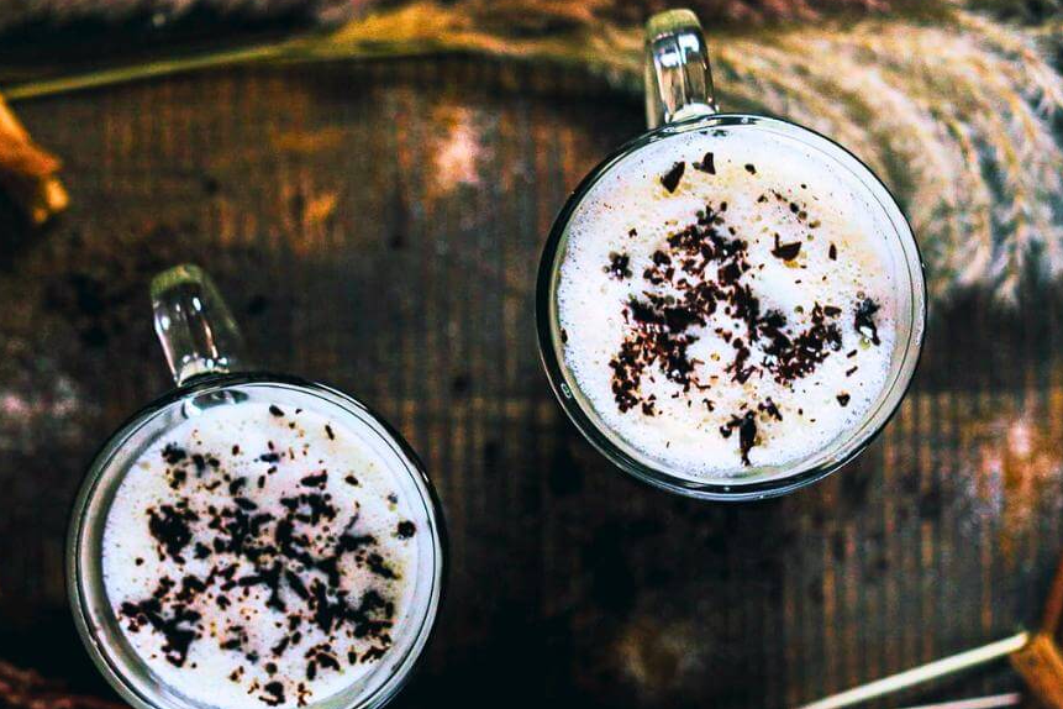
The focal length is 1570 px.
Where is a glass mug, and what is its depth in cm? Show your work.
Pixel: (664, 143)
Opposite edges: (678, 10), (767, 494)
Size in pixels = √((767 - 678)² + (494 - 10)²) = 492 px
Actual size ≈ 11.4 cm
Distance from the camera = focal length · actual size / size in pixels = 1570 · 11.4 / 492 = 36.4 cm
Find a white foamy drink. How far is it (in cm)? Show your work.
Pixel: (726, 303)
Opposite edges: (652, 143), (800, 463)
Size in pixels = √((800 - 652)² + (463 - 143)²) = 353 px
Actual size ≈ 8.1 cm
Distance from the camera = focal length · actual size / size in pixels = 1570 · 8.1 / 353 = 36.0 cm
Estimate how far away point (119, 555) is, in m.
0.367
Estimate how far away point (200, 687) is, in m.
0.367
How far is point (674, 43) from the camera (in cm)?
36.2
